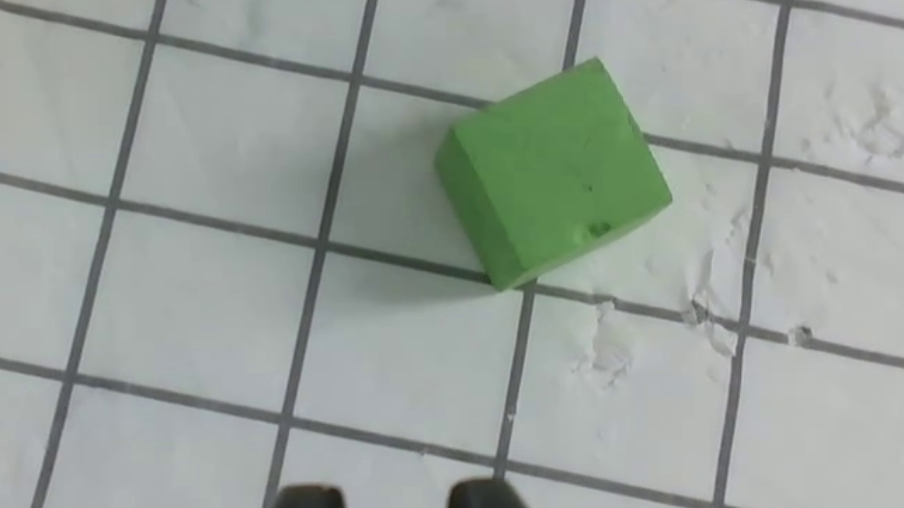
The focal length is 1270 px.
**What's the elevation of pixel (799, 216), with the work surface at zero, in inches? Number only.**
0.0

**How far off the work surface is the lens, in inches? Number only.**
11.0

